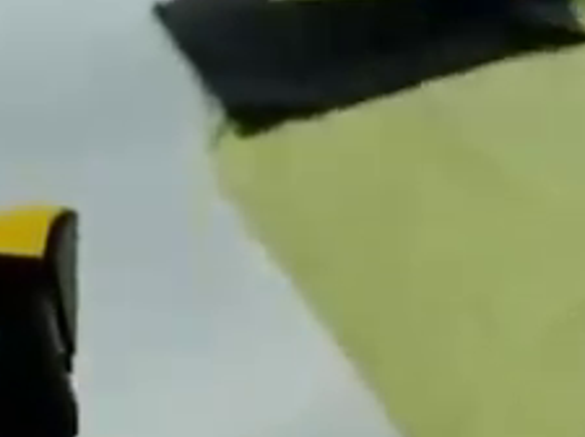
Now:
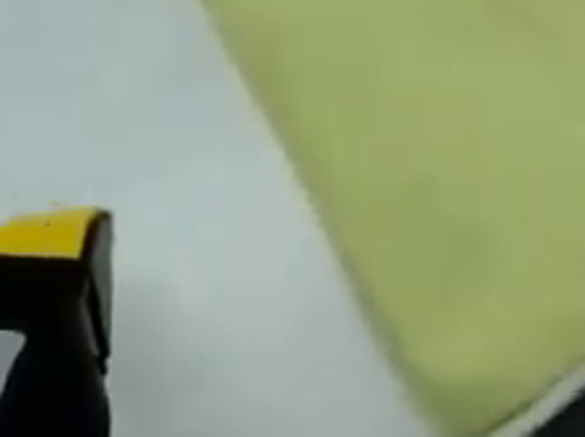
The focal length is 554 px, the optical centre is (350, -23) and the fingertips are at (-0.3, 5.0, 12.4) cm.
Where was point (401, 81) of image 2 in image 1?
[421, 267]
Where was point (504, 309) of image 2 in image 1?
[523, 419]
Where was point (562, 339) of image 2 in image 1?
out of view
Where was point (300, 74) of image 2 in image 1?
[337, 276]
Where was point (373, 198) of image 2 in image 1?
[404, 359]
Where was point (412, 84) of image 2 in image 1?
[429, 268]
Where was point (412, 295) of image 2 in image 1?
[443, 421]
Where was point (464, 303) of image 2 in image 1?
[488, 420]
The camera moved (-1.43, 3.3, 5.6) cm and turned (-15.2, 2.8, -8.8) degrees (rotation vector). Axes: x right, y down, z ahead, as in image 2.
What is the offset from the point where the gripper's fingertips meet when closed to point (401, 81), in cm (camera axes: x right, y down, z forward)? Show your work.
Match in image 1: (421, 267)
Lens distortion: large, but it has little effect on this depth
With the camera's turn undone = (421, 267) rotated by (15.2, -2.8, 8.8) degrees = (358, 103)
Parallax in x = 358 - 401 = -43 px
Pixels from centre = 358 - 350 = 8 px
Depth = (focal length × move right - pixels from centre × move ahead) / parallax = (554 × (-1.43) - 8 × 5.6) / (-43) = (-792.22 - 44.8) / (-43) = -837.02 / (-43) = 19.5 cm
Right of the camera = (x - centre x) × depth / focal length = (401 - 350) × 19.5 / 554 = 1.8 cm
Down from the camera = (y - centre y) × depth / focal length = (81 - (-23)) × 19.5 / 554 = 3.7 cm
From the fingertips = (right, down, depth) - fingertips = (1.8, 3.7, 19.5) - (-0.3, 5.0, 12.4) = (2.1, -1.3, 7.1) cm
Would closing now pinch that exact spot? no
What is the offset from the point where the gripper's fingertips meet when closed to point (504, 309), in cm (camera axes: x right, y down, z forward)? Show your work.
Match in image 1: (523, 419)
Lens distortion: large, but it has little effect on this depth
With the camera's turn undone = (523, 419) rotated by (15.2, -2.8, 8.8) degrees = (422, 229)
Parallax in x = 422 - 504 = -82 px
Pixels from centre = 422 - 350 = 72 px
Depth = (focal length × move right - pixels from centre × move ahead) / parallax = (554 × (-1.43) - 72 × 5.6) / (-82) = (-792.22 - 403.2) / (-82) = -1195.42 / (-82) = 14.6 cm
Right of the camera ≈ 4.8 cm
Down from the camera ≈ 10.4 cm
From the fingertips = (right, down, depth) - fingertips = (4.8, 10.4, 14.6) - (-0.3, 5.0, 12.4) = (5.1, 5.4, 2.2) cm
Would closing now pinch that exact spot? no
